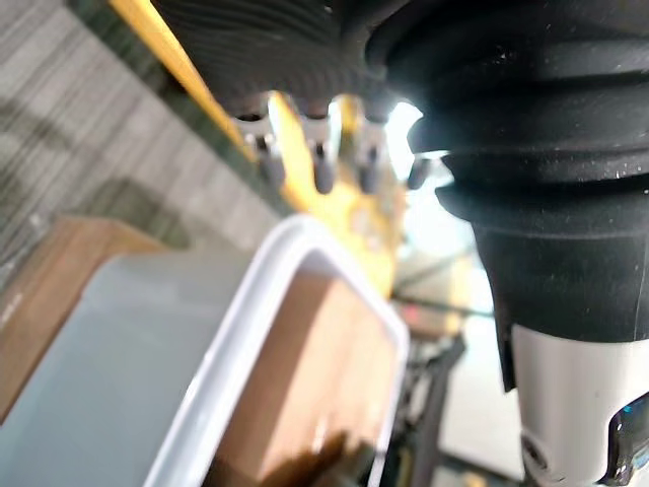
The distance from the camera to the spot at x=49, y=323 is 329 millimetres.
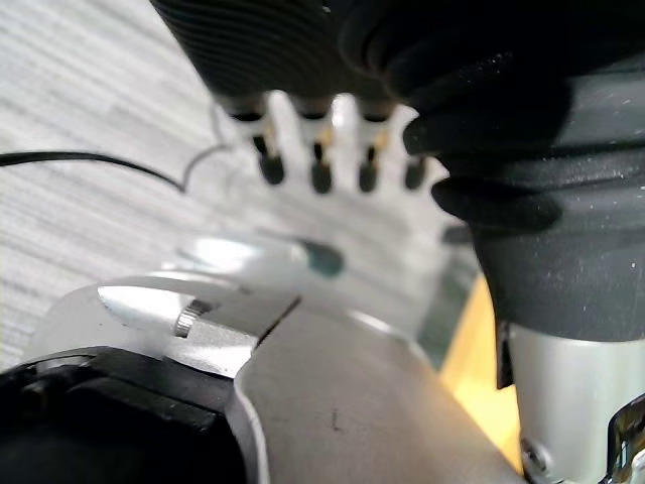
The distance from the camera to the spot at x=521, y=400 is 70 millimetres.
